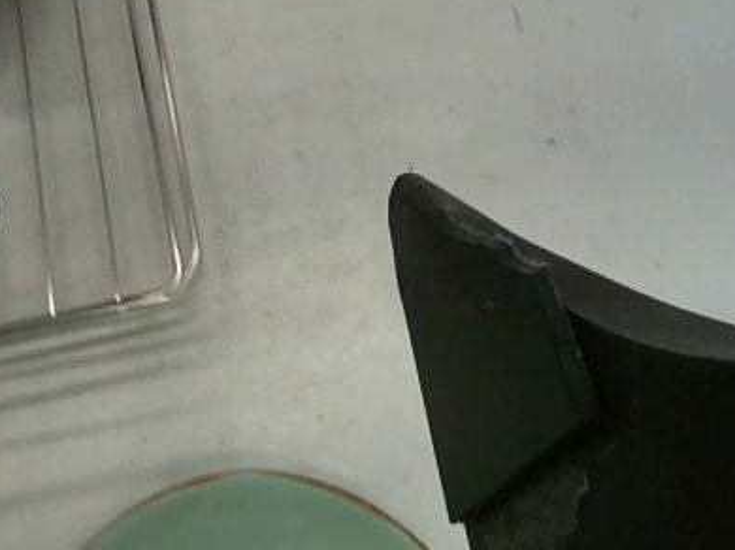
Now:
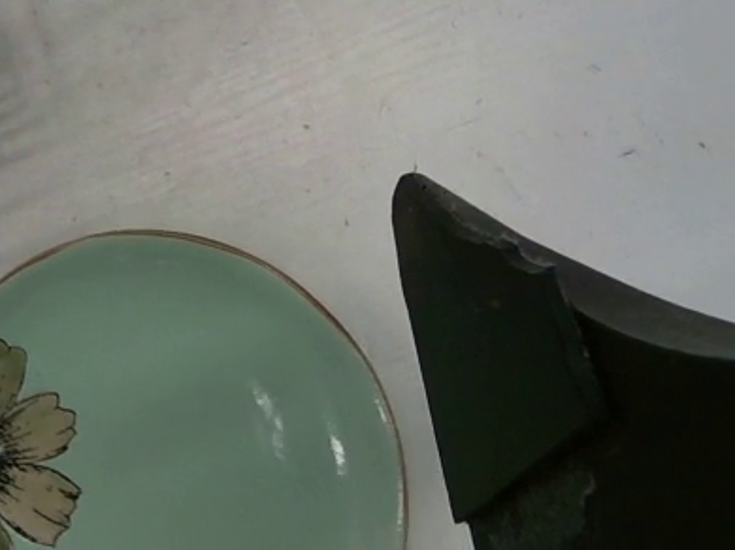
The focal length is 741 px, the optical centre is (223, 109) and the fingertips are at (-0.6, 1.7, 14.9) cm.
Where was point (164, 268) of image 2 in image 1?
[294, 516]
